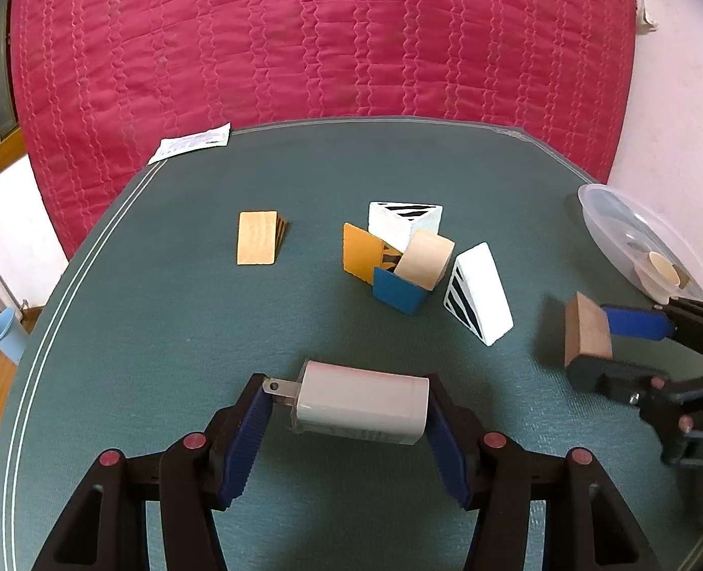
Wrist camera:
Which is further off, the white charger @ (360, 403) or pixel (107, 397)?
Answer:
Pixel (107, 397)
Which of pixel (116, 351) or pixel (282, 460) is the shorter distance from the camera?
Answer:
Pixel (282, 460)
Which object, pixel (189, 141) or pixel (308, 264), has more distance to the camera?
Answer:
Pixel (189, 141)
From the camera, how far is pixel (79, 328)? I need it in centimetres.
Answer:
17.6 cm
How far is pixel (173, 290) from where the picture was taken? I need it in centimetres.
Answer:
20.7 cm
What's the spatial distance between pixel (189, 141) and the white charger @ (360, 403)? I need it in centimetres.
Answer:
55.5 cm
